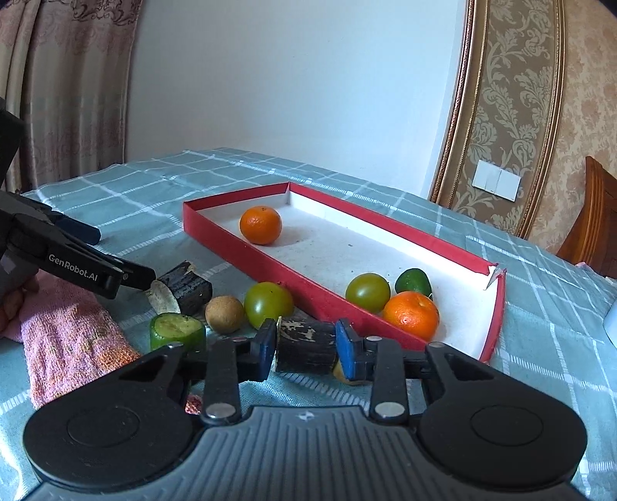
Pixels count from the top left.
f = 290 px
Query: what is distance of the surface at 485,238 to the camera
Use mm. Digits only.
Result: 485
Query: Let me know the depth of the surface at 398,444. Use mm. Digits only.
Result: 45
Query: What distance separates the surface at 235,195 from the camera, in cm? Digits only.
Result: 35.0
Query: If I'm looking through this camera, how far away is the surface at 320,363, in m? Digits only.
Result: 0.146
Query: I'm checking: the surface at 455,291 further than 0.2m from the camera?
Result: Yes.
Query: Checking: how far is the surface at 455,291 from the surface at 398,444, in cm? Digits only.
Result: 27.9
